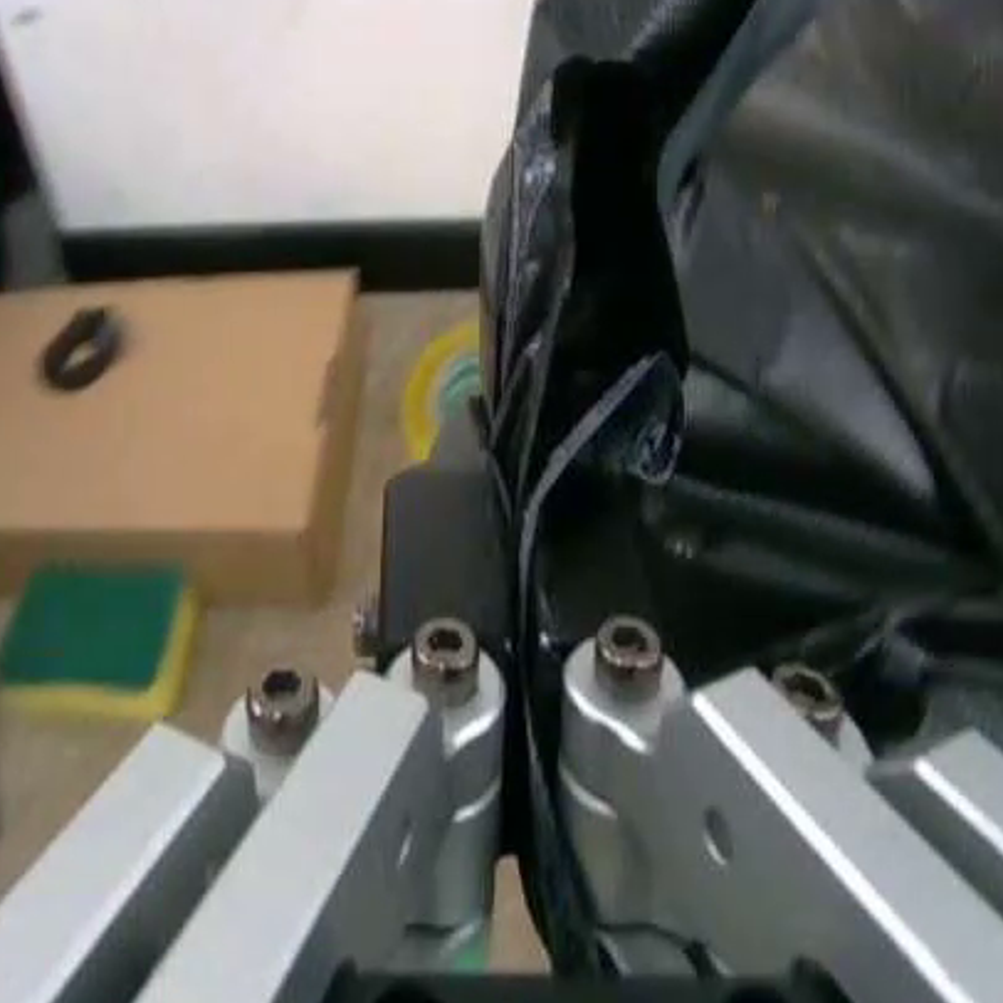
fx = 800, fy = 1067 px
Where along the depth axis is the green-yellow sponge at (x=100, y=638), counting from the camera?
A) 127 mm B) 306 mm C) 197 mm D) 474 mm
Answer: D
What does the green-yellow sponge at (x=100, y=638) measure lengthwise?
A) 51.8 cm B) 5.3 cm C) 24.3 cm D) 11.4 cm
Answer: D
